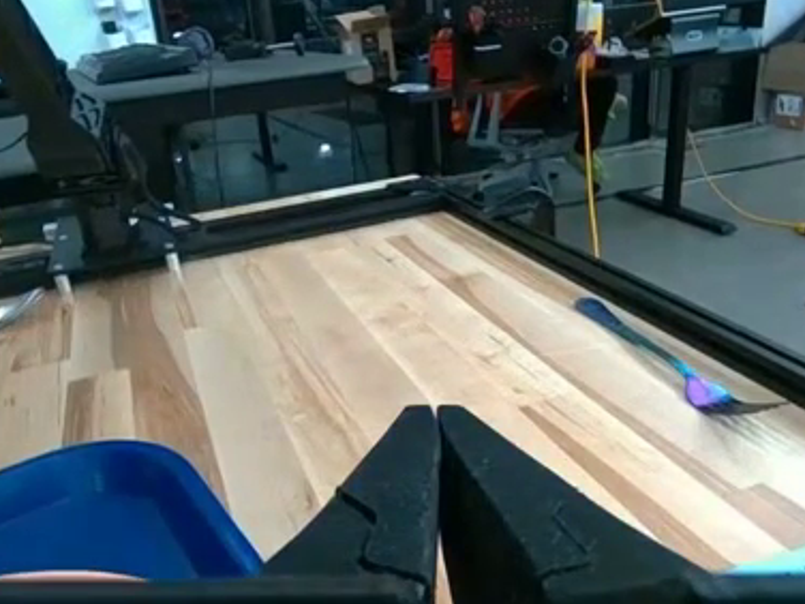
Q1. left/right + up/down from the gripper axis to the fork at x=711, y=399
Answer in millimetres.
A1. right 188 mm, down 133 mm

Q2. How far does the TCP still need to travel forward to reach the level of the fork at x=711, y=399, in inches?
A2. 10.5 in

